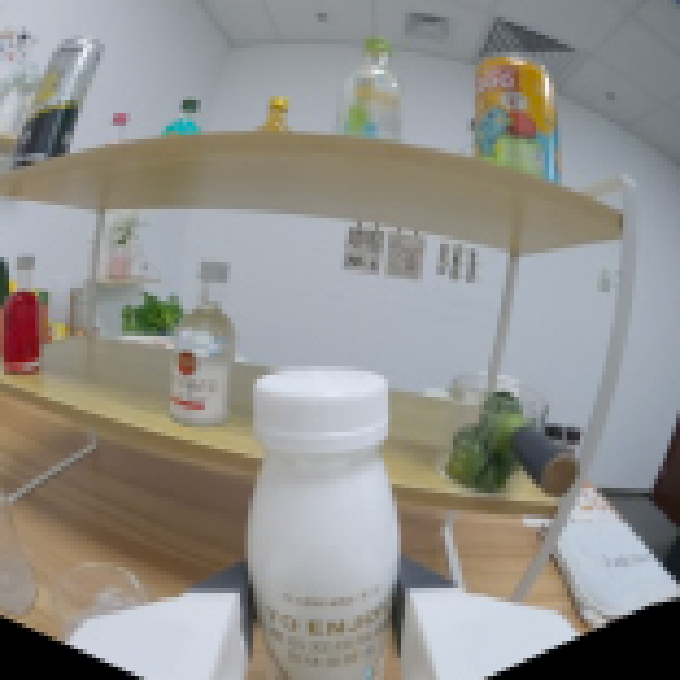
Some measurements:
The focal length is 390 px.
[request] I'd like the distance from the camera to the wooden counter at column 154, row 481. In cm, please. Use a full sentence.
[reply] The depth of the wooden counter at column 154, row 481 is 39.6 cm.
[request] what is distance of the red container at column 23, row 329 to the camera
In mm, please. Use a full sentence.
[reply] Looking through the camera, the red container at column 23, row 329 is about 227 mm away.
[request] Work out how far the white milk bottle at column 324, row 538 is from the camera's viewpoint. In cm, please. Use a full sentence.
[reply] The distance from the camera to the white milk bottle at column 324, row 538 is 8.3 cm.
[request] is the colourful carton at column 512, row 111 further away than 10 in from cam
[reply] No.
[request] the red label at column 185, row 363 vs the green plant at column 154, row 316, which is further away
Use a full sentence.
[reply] Of the red label at column 185, row 363 and the green plant at column 154, row 316, the more remote from the camera is the green plant.
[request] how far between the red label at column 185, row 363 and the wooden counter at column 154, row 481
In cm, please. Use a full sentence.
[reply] From the red label at column 185, row 363 to the wooden counter at column 154, row 481 it is 27.9 cm.
